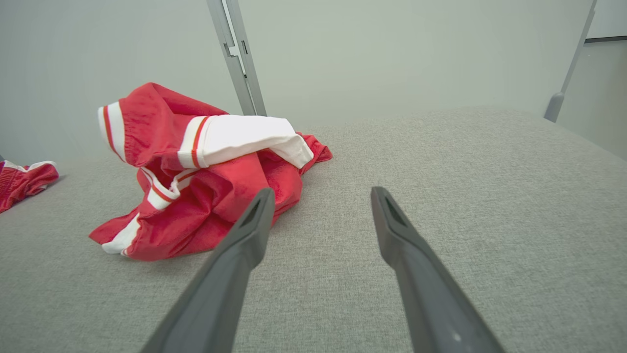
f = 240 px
[request] depth from camera for the surface at (455, 138)
I need it in centimeters. Return JSON.
[reply] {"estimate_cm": 33.0}
[request] Which one is farther, camera-wise: the surface at (542, 240) or the surface at (341, 80)? Return JSON.
[reply] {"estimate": "surface at (341, 80)"}
[request] Which is nearer to the camera, would you say: the surface at (330, 142) or the surface at (568, 78)? Return JSON.
[reply] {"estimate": "surface at (330, 142)"}
[request] Estimate depth: the surface at (375, 333). I need it in centimeters. Return JSON.
[reply] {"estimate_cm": 15.7}
